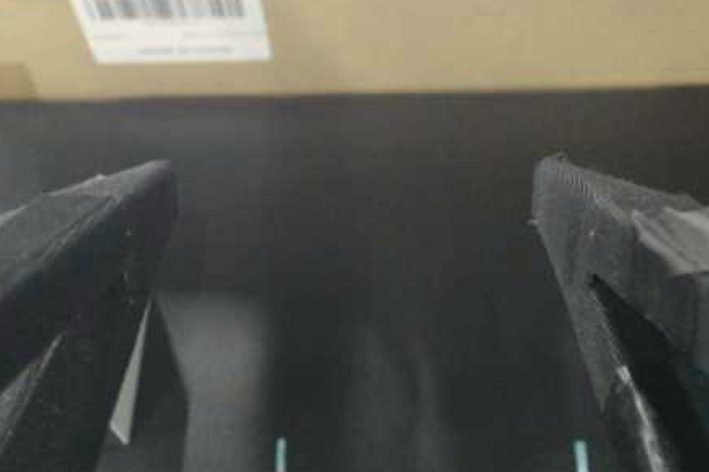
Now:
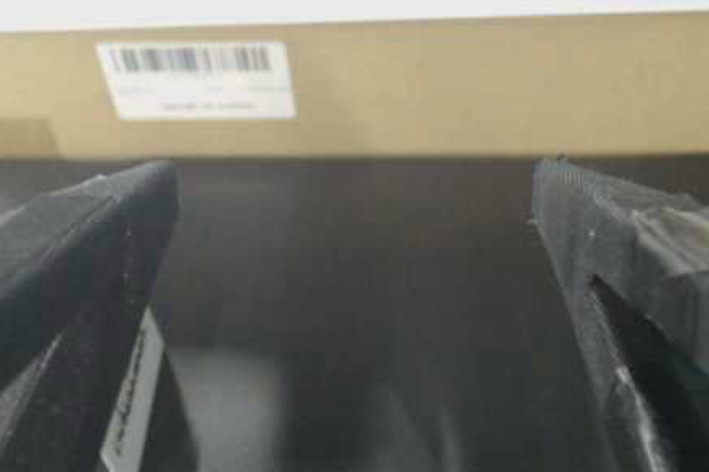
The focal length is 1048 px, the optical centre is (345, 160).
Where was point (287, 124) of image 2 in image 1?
[263, 65]
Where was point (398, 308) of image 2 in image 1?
[377, 250]
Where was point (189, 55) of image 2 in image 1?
[163, 4]
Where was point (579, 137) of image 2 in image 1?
[552, 73]
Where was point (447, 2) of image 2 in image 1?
out of view
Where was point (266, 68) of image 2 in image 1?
[241, 15]
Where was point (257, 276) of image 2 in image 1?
[239, 220]
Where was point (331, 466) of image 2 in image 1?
[315, 407]
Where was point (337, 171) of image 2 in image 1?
[315, 110]
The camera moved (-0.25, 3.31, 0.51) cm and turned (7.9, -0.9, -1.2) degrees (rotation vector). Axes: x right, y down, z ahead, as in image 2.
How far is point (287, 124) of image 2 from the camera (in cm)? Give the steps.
Match in image 1: (263, 65)
Lens distortion: small
Corrected for the turn = (263, 65) rotated by (-7.9, 0.9, 1.2) degrees = (280, 208)
Shift in y = 208 − 124 = 84 px
Pixels from centre = 208 − 160 = 48 px
Depth = (focal length × move down − pixels from centre × move ahead) / shift = (1048 × 3.31 − 48 × 0.51) / 84 = (3468.88 − 24.48) / 84 = 3444.4 / 84 = 41.0 cm
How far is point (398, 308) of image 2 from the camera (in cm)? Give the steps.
Match in image 1: (377, 250)
Lens distortion: small
Corrected for the turn = (377, 250) rotated by (-7.9, 0.9, 1.2) degrees = (391, 399)
Shift in y = 399 − 308 = 91 px
Pixels from centre = 399 − 160 = 239 px
Depth = (focal length × move down − pixels from centre × move ahead) / shift = (1048 × 3.31 − 239 × 0.51) / 91 = (3468.88 − 121.89) / 91 = 3346.99 / 91 = 36.8 cm
